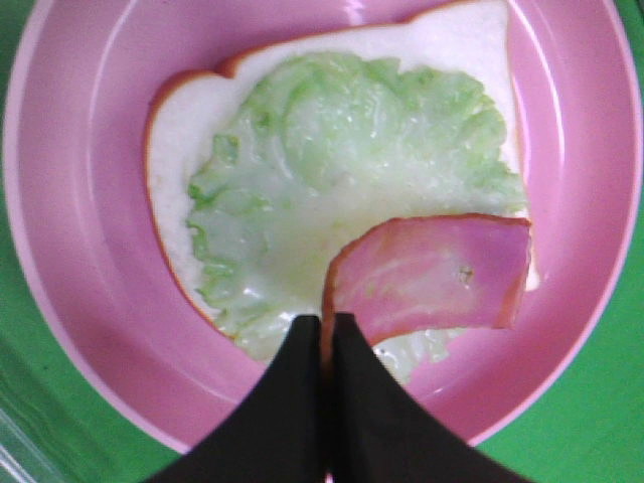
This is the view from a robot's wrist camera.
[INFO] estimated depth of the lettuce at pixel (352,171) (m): 0.161
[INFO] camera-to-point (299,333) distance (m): 0.105
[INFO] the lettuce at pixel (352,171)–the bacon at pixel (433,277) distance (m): 0.043
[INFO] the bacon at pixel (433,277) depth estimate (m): 0.161
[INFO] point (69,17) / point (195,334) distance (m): 0.103
